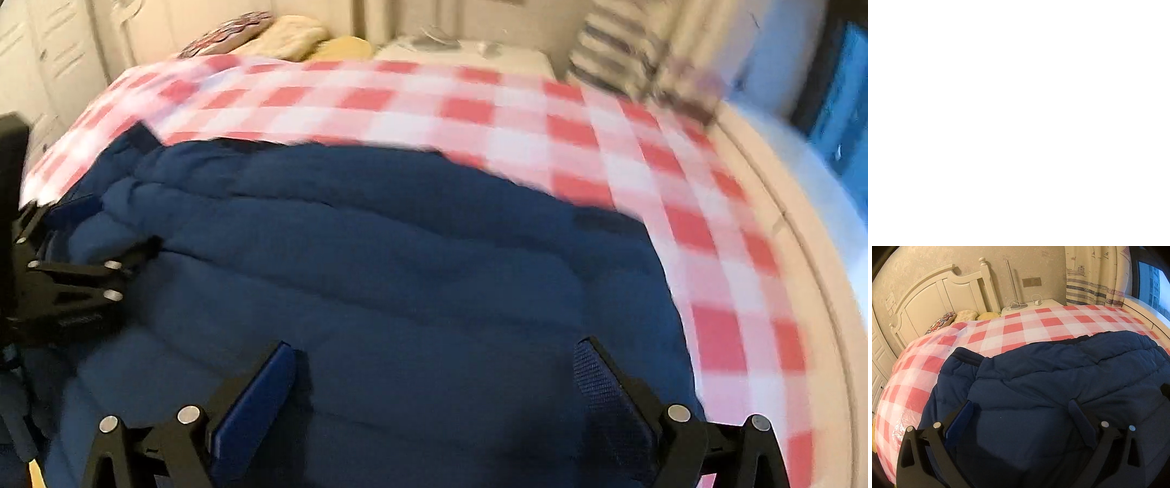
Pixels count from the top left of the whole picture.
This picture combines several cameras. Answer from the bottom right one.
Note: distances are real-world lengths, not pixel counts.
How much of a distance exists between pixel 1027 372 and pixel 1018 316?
0.306 metres

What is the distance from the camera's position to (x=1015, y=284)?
2.809 ft

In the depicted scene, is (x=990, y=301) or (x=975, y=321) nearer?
(x=975, y=321)

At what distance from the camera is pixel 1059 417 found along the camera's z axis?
0.095 meters

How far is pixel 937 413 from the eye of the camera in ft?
0.328

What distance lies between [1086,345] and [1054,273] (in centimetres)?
112.9

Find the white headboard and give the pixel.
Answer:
(946, 292)

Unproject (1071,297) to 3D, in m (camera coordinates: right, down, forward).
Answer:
(0.400, -0.564, 0.717)

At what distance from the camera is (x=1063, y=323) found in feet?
0.966

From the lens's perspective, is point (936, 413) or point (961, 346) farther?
point (961, 346)

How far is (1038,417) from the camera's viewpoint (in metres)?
0.095

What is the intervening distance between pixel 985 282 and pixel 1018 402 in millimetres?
1067

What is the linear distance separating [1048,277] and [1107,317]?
0.863 metres

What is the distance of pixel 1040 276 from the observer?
2.664ft

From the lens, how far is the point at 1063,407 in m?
0.102

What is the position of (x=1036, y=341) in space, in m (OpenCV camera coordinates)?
(0.037, -0.062, 0.255)

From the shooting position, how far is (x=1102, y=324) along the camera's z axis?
270 mm

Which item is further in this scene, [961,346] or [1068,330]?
[961,346]
